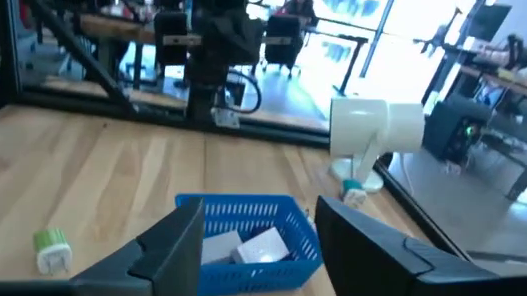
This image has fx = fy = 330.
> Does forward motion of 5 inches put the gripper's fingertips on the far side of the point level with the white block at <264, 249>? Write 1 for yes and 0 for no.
0
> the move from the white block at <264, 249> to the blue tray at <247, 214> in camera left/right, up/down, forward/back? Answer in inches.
0.6 left, then 1.1 up, then 2.5 forward
